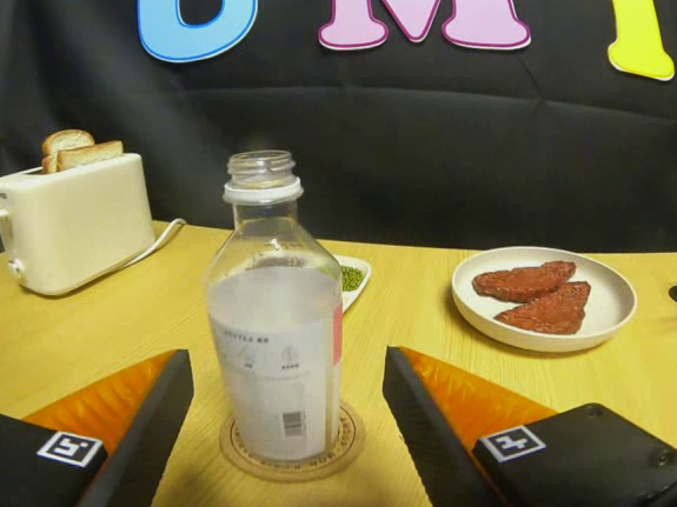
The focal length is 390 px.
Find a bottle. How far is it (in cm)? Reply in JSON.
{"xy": [276, 313], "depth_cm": 12.8}
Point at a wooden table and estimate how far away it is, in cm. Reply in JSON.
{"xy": [35, 348], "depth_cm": 29.3}
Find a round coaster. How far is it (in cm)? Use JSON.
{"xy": [292, 471], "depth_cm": 15.4}
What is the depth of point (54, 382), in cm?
24.8
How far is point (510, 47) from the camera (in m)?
0.479
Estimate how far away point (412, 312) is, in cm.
30.8
